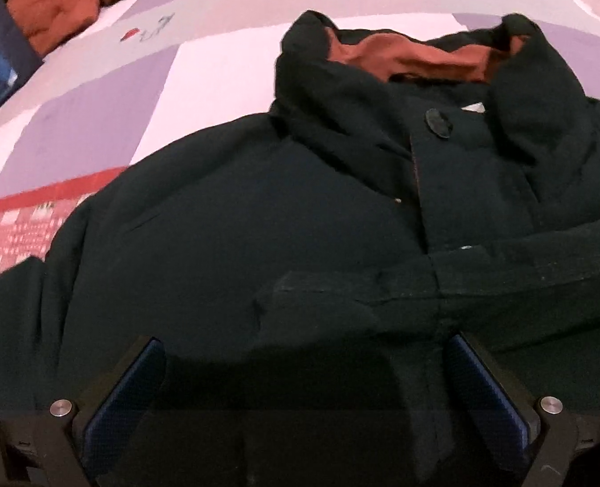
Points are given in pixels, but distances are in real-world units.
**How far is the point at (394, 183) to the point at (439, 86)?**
9.7 centimeters.

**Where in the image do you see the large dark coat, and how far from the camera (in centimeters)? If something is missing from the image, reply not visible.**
(238, 226), 12.7 centimeters

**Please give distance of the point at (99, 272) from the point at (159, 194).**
5.5 centimeters.

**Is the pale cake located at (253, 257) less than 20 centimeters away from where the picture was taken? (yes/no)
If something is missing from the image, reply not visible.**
not visible

